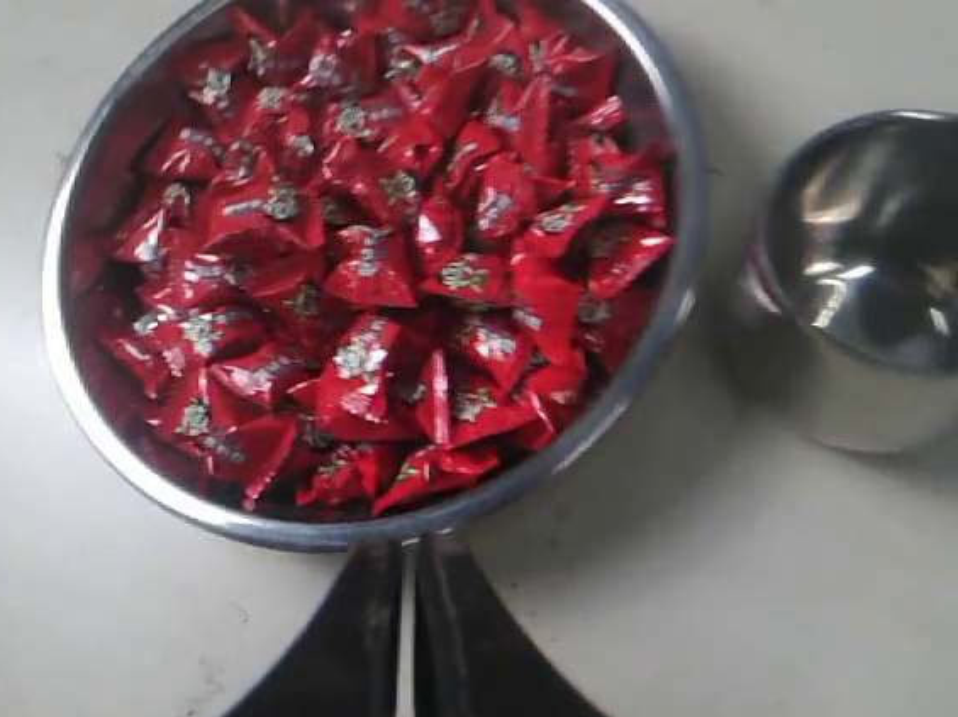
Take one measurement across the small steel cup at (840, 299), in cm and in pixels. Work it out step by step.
Physical size ≈ 8.8 cm
Edge pixels: (840, 124), (840, 446)
Size in pixels = 446 − 124 = 322 px
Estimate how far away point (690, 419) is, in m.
0.268
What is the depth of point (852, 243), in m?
0.247
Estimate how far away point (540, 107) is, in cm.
28.1
